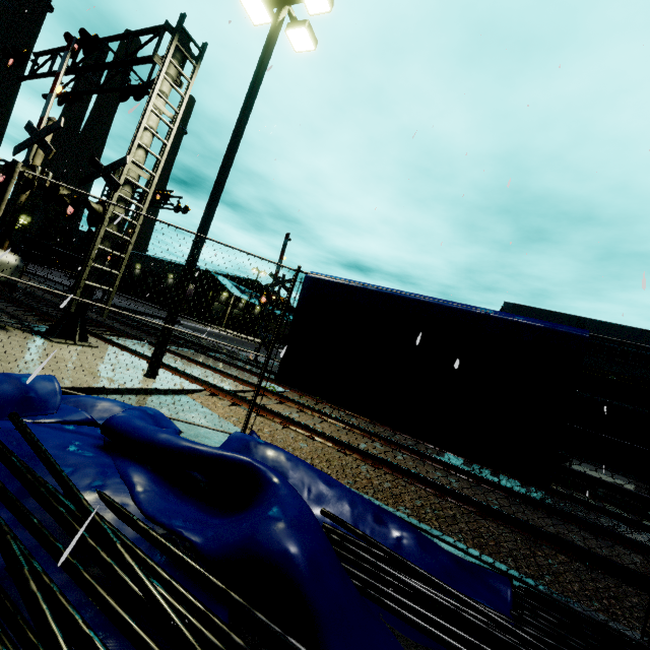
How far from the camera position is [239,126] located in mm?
7754

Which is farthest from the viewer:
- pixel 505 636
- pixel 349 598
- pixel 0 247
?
pixel 0 247

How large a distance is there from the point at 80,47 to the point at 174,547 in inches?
531

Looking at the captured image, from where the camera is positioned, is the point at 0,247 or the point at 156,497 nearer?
the point at 156,497

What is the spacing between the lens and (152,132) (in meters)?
8.52

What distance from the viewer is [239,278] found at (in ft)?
190

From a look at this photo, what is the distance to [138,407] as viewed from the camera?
495cm

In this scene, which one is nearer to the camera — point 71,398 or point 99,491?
point 99,491

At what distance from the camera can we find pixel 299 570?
7.63 ft

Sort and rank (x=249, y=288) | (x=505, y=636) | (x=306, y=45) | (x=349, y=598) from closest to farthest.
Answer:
(x=349, y=598), (x=505, y=636), (x=306, y=45), (x=249, y=288)

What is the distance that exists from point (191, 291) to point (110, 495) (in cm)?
5691

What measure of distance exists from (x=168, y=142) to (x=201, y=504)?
935 centimetres

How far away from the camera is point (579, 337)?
3852mm

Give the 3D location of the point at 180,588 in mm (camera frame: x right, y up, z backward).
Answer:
(-975, -1776, -2189)

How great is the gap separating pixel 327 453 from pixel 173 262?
2251 inches

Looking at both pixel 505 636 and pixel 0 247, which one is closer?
pixel 505 636

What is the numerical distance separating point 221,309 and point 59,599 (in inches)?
2252

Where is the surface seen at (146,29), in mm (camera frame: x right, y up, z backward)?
(-4902, 8114, -8938)

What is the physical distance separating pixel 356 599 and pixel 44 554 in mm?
2264

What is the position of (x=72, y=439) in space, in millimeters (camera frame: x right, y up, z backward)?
(-2867, -1298, -3691)

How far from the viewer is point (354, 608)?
235 cm

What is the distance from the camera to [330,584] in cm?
234

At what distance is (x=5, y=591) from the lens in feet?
6.30
